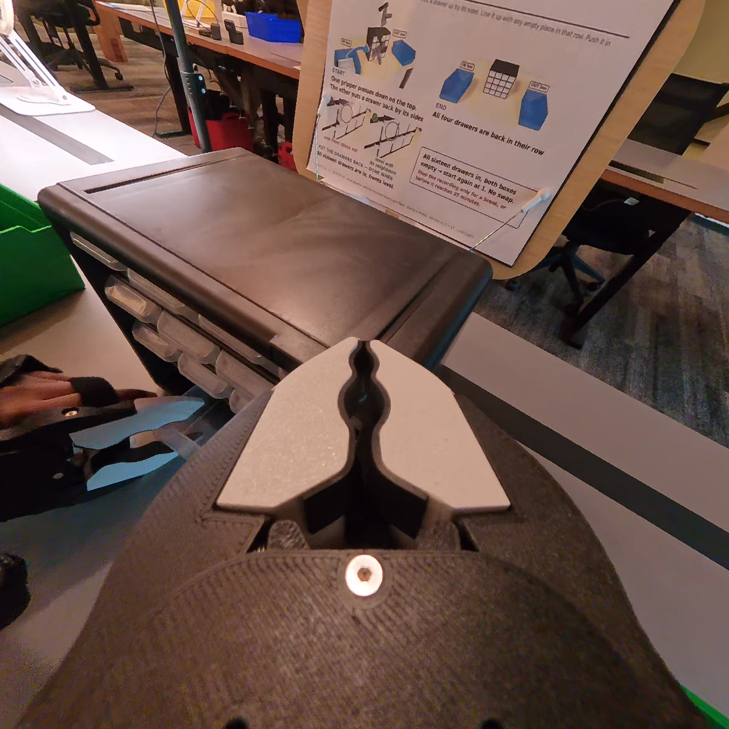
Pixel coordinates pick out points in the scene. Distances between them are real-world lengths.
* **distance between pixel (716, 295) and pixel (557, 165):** 311.6 centimeters
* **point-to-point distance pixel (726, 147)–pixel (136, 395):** 544.4 centimeters
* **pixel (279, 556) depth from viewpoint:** 5.2 centimeters
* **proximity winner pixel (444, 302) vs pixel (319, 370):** pixel (319, 370)
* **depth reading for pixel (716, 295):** 223.1 centimeters
